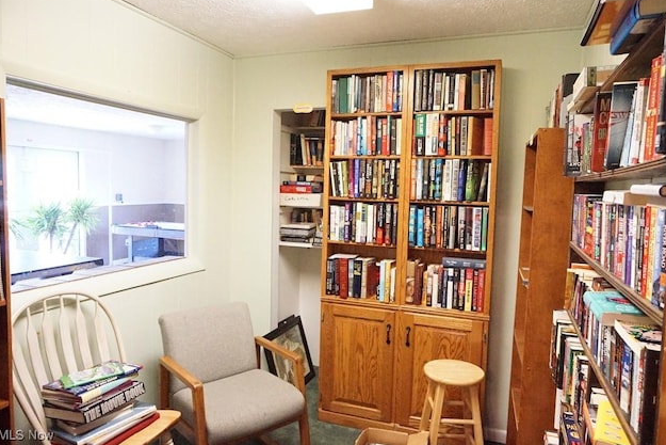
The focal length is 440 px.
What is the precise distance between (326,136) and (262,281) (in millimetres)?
1164

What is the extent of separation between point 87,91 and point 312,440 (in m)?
2.23

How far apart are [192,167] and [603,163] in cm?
235

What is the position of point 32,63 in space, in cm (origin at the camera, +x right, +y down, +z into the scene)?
(-126, -67, 183)

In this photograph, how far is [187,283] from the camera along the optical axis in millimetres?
2777

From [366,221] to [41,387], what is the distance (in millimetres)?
1779

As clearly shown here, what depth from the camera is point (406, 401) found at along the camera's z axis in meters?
2.58

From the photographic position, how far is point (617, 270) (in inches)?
43.9

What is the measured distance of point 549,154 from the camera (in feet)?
5.79

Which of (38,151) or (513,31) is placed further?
(513,31)

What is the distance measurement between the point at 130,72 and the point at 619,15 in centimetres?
218

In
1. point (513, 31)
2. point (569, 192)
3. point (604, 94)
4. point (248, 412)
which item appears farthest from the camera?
point (513, 31)

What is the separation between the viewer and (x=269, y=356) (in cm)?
296

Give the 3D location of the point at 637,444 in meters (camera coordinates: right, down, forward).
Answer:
(0.61, 0.44, 0.86)

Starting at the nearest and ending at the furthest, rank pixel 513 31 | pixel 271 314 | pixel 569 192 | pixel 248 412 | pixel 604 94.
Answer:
1. pixel 604 94
2. pixel 569 192
3. pixel 248 412
4. pixel 513 31
5. pixel 271 314

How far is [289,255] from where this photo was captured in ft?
11.1

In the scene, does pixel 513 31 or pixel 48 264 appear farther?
pixel 513 31

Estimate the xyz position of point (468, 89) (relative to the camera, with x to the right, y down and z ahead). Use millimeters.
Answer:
(766, -754, 2456)

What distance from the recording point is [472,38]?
2587mm

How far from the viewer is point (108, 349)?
2147 mm

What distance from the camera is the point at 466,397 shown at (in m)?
2.39

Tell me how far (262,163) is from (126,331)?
138cm

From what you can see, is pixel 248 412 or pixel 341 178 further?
pixel 341 178
